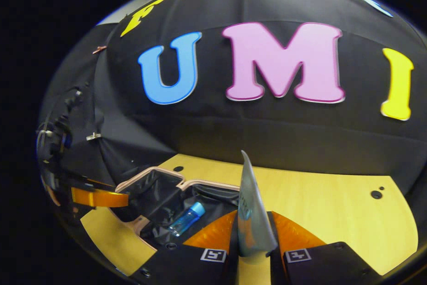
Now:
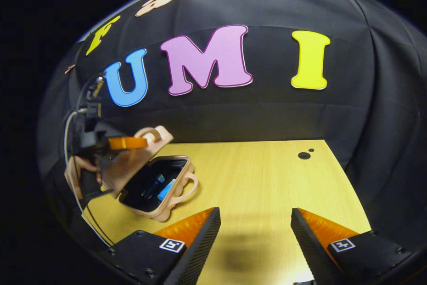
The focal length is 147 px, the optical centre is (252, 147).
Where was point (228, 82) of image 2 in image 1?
[313, 96]
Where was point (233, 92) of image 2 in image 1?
[315, 110]
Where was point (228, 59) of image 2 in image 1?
[317, 64]
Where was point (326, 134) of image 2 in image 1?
[393, 170]
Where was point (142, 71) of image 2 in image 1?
[192, 61]
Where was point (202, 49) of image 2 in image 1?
[283, 44]
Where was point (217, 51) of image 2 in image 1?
[304, 50]
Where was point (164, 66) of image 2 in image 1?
[224, 58]
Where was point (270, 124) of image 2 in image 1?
[348, 155]
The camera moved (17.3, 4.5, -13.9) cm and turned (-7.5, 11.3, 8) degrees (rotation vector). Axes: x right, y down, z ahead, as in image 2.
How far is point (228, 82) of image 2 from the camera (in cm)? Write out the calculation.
In image 1: (313, 96)
Lens distortion: too large to triangulate
Depth by eye ≈ 52.0 cm
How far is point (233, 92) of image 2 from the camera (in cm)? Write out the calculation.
In image 1: (315, 110)
Lens distortion: too large to triangulate
Depth by eye ≈ 55.3 cm
